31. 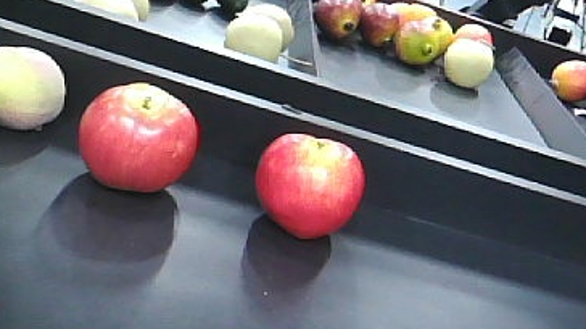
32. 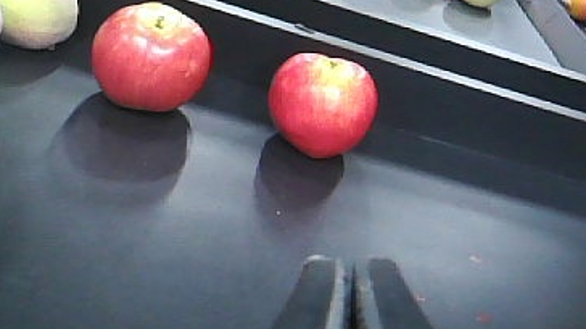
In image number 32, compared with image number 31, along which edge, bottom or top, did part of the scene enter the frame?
Bottom
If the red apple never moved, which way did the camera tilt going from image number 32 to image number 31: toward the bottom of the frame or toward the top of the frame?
Toward the top of the frame
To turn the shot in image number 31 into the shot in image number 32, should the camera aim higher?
No
